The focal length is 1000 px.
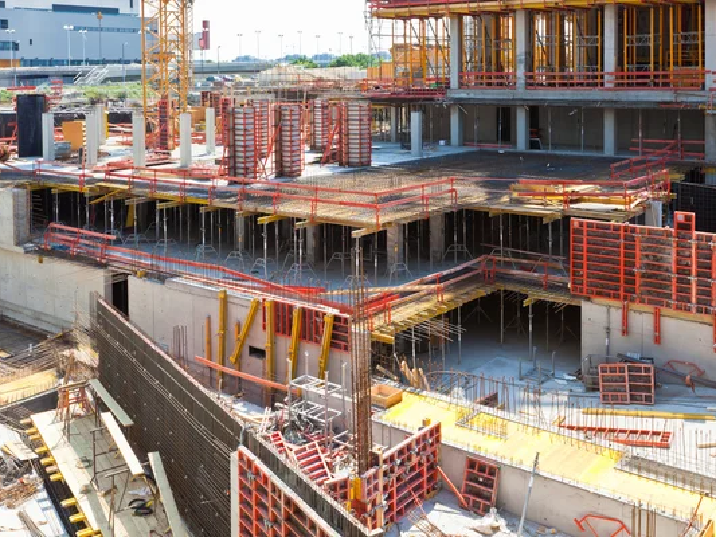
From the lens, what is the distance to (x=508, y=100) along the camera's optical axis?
1701 inches

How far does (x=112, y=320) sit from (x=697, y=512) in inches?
614

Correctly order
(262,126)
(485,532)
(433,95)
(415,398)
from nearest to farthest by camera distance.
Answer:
(485,532) → (415,398) → (262,126) → (433,95)

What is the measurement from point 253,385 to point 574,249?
8852mm

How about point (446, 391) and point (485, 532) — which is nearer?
point (485, 532)

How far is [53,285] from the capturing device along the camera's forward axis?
33191mm

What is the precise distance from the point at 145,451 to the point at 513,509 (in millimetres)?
9396

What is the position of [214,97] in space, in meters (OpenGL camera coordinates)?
(-8.20, 9.77, -56.81)

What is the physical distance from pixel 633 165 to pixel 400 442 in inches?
794

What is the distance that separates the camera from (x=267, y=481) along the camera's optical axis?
16443 mm

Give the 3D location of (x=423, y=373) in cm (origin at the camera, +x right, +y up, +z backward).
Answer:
(157, -251, -2370)

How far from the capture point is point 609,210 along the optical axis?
27.1 metres

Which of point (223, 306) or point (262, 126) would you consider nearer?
point (223, 306)

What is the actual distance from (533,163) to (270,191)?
11.9 m

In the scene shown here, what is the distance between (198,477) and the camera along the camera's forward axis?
64.4 ft

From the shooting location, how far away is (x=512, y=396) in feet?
74.4

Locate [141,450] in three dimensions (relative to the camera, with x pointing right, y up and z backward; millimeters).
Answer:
(-5036, -4238, -23189)

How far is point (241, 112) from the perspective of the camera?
3417cm

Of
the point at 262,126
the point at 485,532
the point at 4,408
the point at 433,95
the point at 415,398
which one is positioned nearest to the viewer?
the point at 485,532

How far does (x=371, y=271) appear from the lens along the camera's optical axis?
29280mm

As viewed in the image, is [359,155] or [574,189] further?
[359,155]

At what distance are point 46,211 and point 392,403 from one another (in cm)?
2391

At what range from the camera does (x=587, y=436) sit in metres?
18.6
